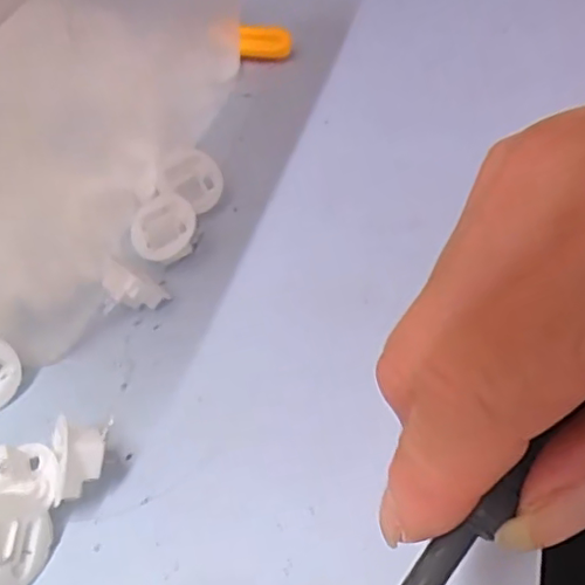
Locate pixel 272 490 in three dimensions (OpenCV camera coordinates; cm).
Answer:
(-0.8, 7.2, 23.7)

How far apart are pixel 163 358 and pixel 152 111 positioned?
0.16 metres

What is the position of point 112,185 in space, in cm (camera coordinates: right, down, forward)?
(-8.6, -5.0, 32.7)

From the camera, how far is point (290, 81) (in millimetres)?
442

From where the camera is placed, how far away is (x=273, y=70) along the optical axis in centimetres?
44.8

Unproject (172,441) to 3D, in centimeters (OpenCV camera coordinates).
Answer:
(-4.7, 5.8, 25.5)

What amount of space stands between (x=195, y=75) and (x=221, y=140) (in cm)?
5.7

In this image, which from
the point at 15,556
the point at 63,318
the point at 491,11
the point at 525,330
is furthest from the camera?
the point at 491,11

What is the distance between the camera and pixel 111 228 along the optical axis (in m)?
0.32

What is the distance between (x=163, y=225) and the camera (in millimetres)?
323

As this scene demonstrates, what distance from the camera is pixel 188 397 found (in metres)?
0.27

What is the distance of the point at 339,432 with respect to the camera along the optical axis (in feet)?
0.84

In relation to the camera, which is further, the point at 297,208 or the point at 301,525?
the point at 297,208

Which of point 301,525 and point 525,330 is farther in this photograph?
point 301,525

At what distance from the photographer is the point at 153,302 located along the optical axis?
0.30 metres

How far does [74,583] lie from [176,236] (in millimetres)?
161

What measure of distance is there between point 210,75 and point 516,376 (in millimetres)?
362

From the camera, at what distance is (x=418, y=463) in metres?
0.12

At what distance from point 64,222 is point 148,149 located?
0.07 m

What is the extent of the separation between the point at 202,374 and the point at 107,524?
0.07m

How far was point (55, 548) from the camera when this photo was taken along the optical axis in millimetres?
226

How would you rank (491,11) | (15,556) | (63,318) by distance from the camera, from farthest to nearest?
(491,11), (63,318), (15,556)

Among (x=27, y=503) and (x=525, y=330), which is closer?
(x=525, y=330)
